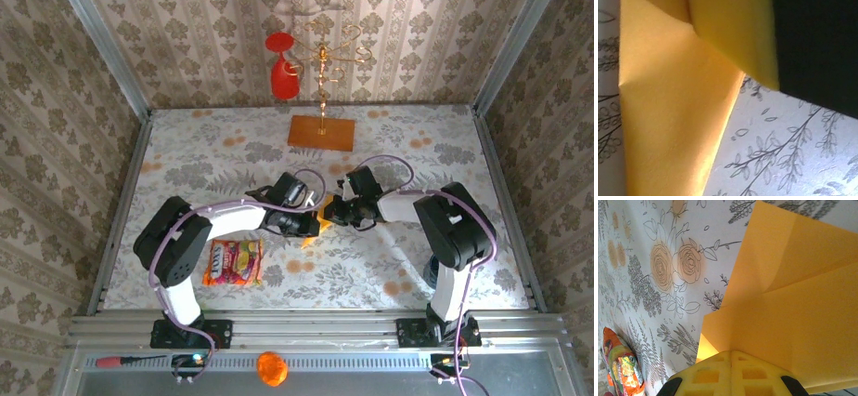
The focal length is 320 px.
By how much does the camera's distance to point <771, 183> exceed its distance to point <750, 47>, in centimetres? 5.3
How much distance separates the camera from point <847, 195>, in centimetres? 15.8
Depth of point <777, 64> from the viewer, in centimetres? 7.4
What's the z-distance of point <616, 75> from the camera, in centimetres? 9.4
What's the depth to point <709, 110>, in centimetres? 10.8
